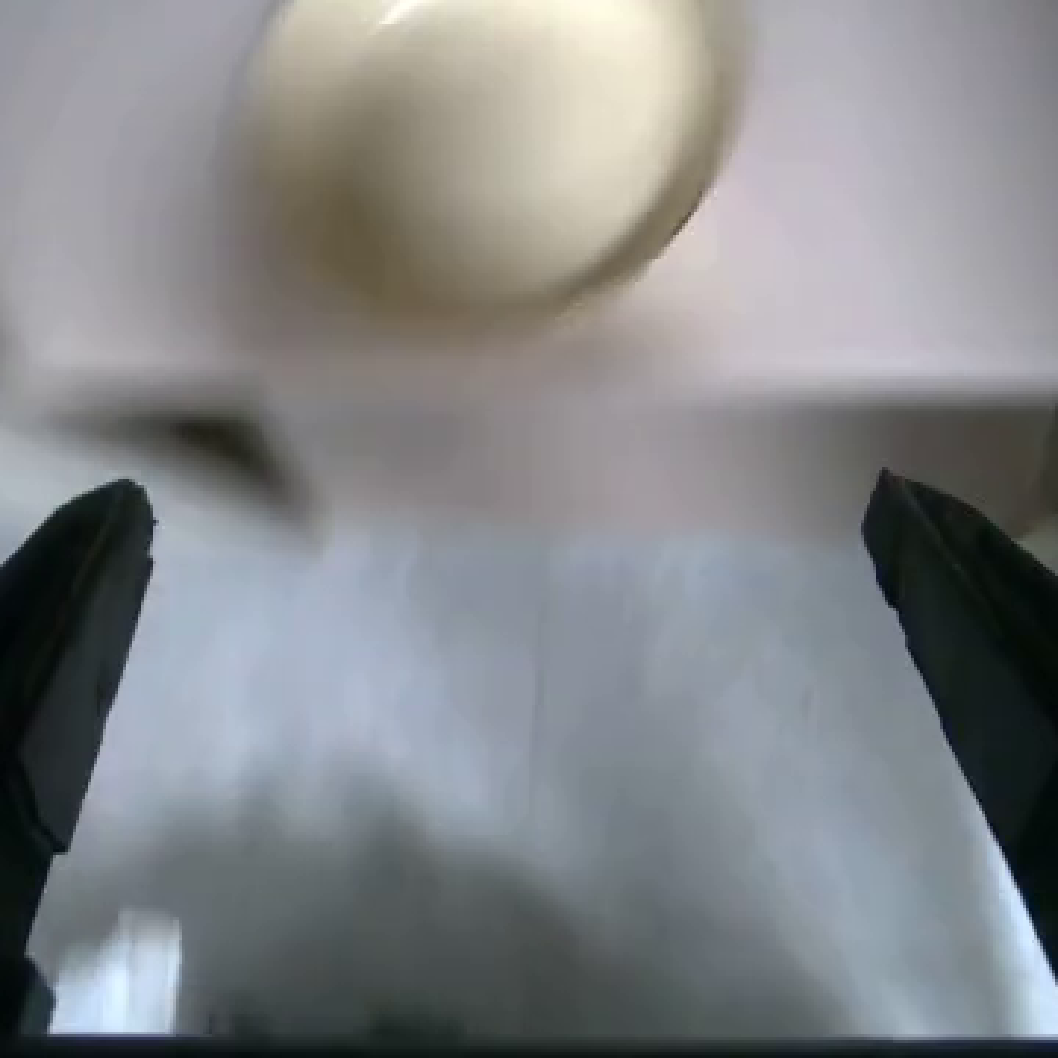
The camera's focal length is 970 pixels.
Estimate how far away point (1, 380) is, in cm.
31.9
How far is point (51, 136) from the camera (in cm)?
32.8
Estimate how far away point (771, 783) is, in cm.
62.6
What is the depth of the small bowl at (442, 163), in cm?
30.1
